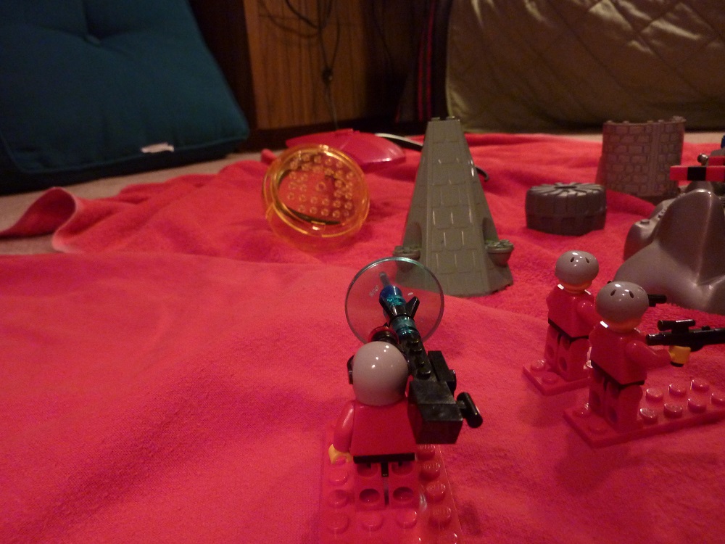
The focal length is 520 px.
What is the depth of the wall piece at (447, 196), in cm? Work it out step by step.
Edges: (430, 121), (502, 290)
Physical size ≈ 9.7 cm
Apparent size = √((502 - 430)² + (290 - 121)²) = 184 px
Depth = focal length × physical size / apparent size = 520 × 9.7 / 184 = 27.4 cm
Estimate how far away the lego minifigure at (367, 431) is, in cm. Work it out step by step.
Edges: (372, 340), (387, 503)
Physical size ≈ 3.9 cm
Apparent size = √((387 - 372)² + (503 - 340)²) = 164 px
Depth = focal length × physical size / apparent size = 520 × 3.9 / 164 = 12.4 cm
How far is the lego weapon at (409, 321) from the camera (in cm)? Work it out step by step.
Edges: (375, 261), (474, 428)
Physical size ≈ 7.0 cm
Apparent size = √((474 - 375)² + (428 - 261)²) = 194 px
Depth = focal length × physical size / apparent size = 520 × 7.0 / 194 = 18.8 cm
